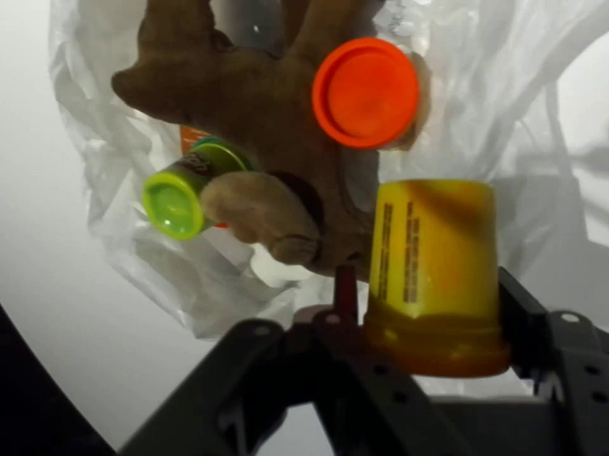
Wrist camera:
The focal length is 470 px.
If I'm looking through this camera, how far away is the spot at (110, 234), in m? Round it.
~0.30 metres.
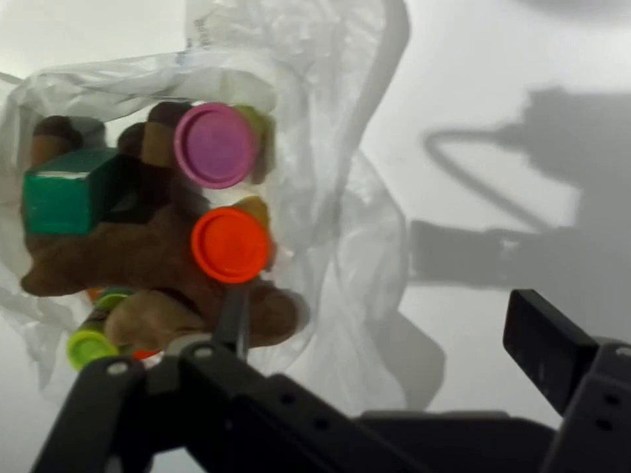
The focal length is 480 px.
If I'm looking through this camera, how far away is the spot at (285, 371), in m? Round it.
~0.36 metres.
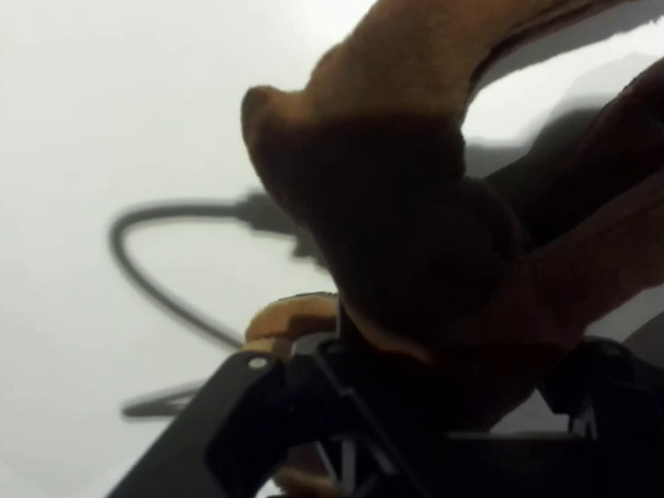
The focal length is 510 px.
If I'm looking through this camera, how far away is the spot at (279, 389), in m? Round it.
~0.11 metres.
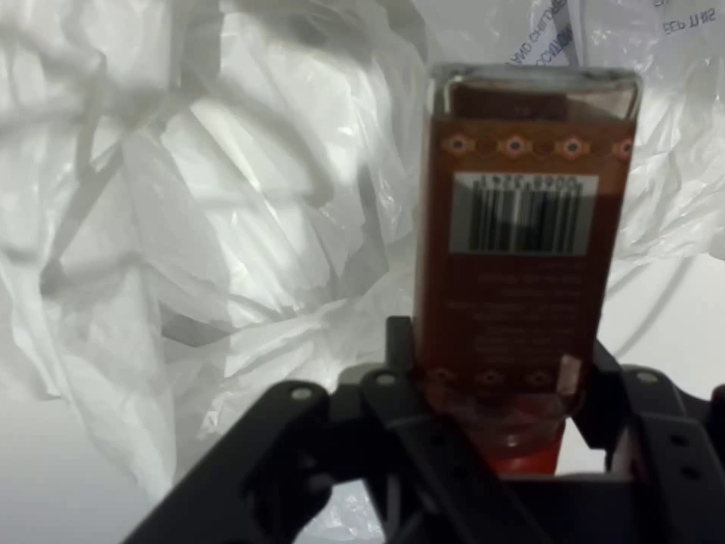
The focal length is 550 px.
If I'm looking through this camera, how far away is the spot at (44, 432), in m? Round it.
~0.37 metres.
